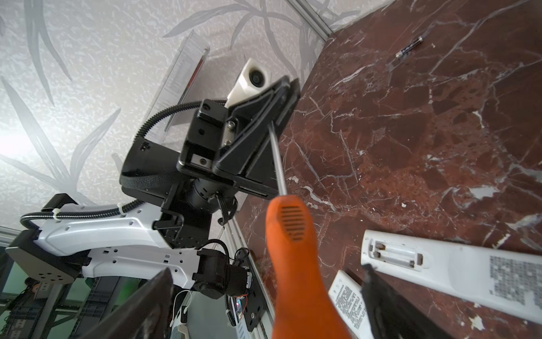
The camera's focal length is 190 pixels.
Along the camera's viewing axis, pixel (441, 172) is 250 millimetres out.
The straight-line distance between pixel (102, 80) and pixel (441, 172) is 789 millimetres.
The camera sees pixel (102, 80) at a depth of 543 millimetres.
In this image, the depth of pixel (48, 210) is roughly 294 millimetres.
